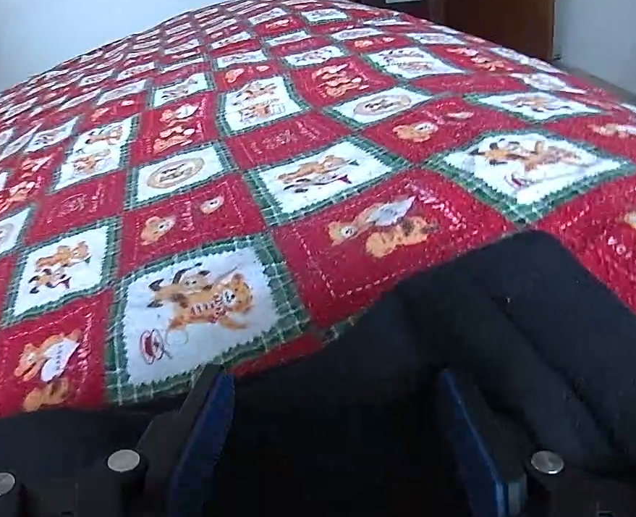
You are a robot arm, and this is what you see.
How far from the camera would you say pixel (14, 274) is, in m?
0.28 m.
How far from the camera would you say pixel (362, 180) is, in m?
0.26 m.
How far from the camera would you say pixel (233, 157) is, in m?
0.35 m.
